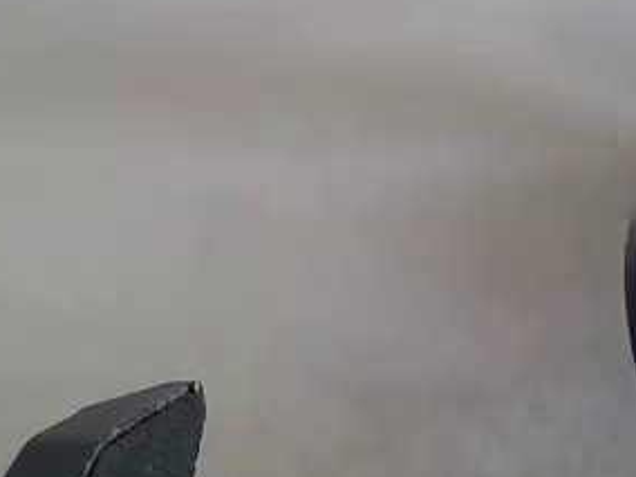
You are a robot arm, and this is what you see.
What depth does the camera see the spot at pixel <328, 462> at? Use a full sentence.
From the viewpoint of this photo, the spot at pixel <328, 462> is 17.1 centimeters away.
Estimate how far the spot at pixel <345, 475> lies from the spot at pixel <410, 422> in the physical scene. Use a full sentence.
The actual distance between the spot at pixel <410, 422> and the spot at pixel <345, 475> is close to 2.0 centimeters.
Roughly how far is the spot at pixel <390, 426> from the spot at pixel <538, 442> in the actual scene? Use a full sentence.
The spot at pixel <390, 426> and the spot at pixel <538, 442> are 3.1 centimeters apart.
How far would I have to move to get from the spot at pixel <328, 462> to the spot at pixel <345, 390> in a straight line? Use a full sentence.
Taking depth into account, the spot at pixel <328, 462> and the spot at pixel <345, 390> are 2.0 centimeters apart.
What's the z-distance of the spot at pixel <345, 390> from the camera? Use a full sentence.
The camera is separated from the spot at pixel <345, 390> by 18.6 centimeters.
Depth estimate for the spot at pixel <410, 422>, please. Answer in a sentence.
The camera's distance to the spot at pixel <410, 422> comes out to 18.0 centimeters.
